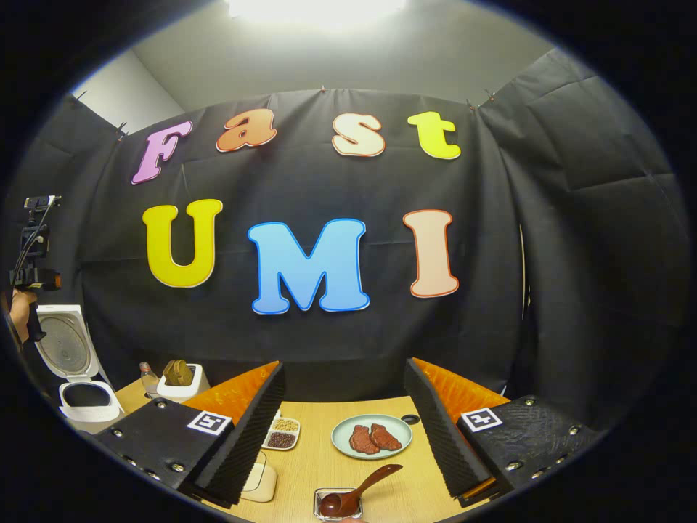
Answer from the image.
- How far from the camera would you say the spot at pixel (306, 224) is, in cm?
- Maybe 69 cm.
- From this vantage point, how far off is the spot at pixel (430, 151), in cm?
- The camera is 77 cm from the spot at pixel (430, 151).
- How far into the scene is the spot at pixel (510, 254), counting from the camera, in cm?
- I'd say 73 cm.
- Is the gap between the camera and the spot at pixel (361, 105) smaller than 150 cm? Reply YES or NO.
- YES
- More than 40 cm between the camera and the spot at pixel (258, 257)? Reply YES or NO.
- YES
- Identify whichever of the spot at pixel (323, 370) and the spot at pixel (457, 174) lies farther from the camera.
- I think the spot at pixel (457, 174).
